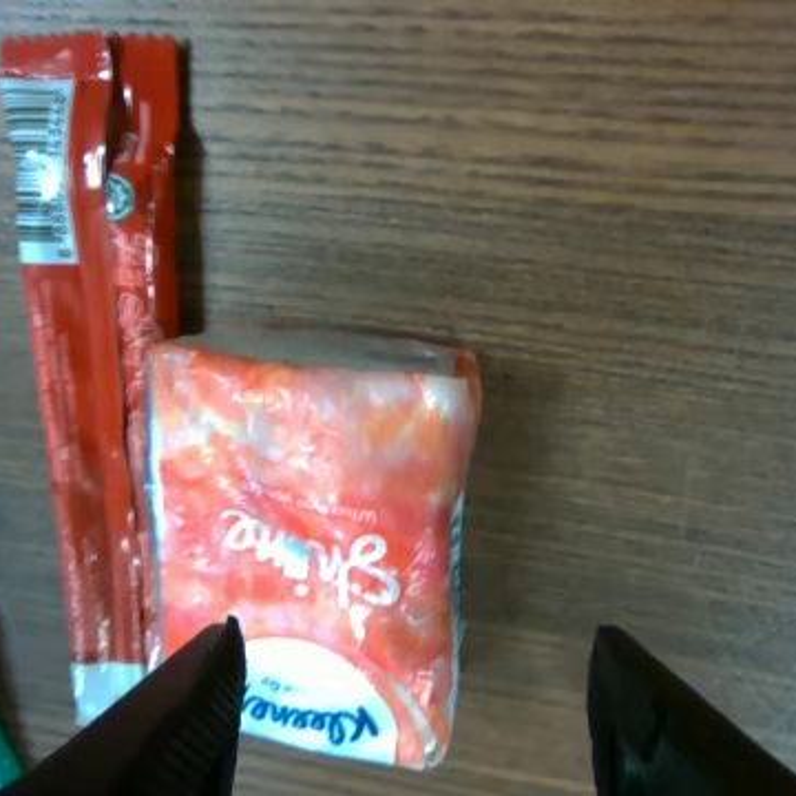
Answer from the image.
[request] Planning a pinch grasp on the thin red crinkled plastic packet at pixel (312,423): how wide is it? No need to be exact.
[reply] Maybe 5 cm.
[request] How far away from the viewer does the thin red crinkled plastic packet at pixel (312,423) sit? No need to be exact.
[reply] I'd say 11 cm.
